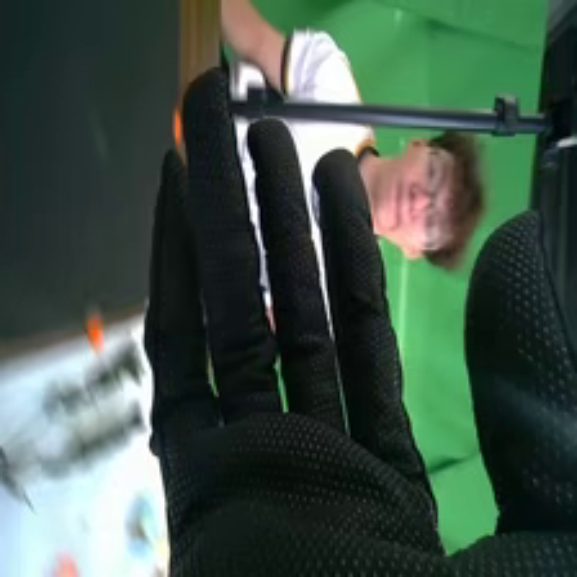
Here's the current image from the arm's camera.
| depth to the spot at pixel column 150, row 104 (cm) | 28.2 |
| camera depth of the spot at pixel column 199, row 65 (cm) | 36.9 |
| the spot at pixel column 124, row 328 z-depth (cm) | 25.7 |
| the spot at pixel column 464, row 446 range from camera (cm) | 118.7 |
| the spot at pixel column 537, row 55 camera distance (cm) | 88.1 |
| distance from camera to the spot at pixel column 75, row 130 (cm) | 20.4 |
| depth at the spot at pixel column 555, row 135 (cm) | 39.6 |
